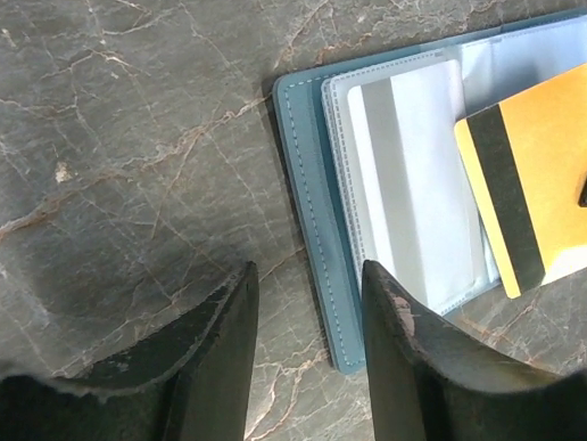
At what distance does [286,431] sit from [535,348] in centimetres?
13.7

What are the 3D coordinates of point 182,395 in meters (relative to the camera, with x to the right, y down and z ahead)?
(-0.014, 0.023, 0.064)

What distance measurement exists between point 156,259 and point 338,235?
58 millimetres

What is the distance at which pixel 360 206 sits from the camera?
15.9 cm

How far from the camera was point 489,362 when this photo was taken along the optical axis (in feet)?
0.243

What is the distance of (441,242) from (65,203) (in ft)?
0.414

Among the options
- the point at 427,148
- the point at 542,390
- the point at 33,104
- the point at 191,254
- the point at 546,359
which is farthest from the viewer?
the point at 546,359

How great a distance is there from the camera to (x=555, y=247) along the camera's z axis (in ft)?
0.645

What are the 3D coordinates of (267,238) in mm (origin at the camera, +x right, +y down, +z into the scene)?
(-8, 6, 156)

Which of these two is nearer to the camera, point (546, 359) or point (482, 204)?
point (482, 204)

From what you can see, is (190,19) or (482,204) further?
(482,204)

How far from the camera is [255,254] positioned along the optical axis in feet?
0.506

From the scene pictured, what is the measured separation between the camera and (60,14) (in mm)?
119

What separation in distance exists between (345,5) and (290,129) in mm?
46

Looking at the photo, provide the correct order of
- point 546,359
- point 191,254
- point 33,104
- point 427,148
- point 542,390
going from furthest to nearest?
point 546,359 → point 427,148 → point 191,254 → point 33,104 → point 542,390

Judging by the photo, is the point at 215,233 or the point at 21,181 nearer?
the point at 21,181

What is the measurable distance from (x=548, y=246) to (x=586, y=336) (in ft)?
0.309

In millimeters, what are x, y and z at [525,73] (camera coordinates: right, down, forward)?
(92, -59, 191)

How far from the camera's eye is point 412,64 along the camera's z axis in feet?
0.533

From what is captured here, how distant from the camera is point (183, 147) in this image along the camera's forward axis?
0.139 metres

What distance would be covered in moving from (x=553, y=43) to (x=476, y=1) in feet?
0.135

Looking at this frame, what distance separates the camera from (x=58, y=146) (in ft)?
0.406

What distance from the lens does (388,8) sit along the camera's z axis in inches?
6.46
